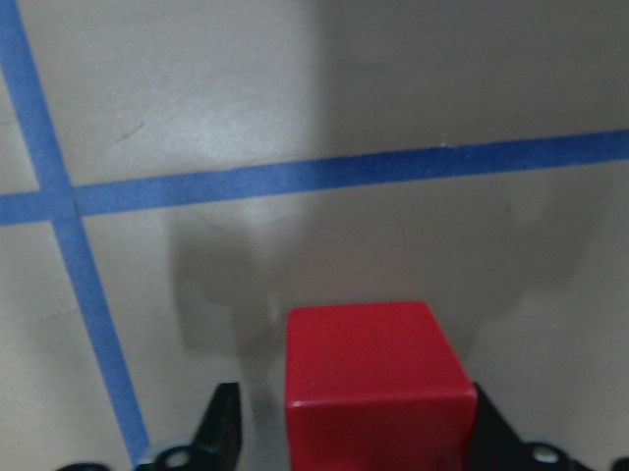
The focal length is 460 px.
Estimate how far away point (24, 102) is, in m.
0.13
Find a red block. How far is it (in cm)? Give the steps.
Pixel: (380, 394)
Opposite edges: (286, 386), (473, 386)
Apparent span = 473 - 286 = 187 px
Real span ≈ 4.9 cm
Depth = focal length * real span / apparent span = 460 * 4.9 / 187 = 12.1 cm
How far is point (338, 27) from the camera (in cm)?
12.8
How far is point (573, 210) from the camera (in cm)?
15.1
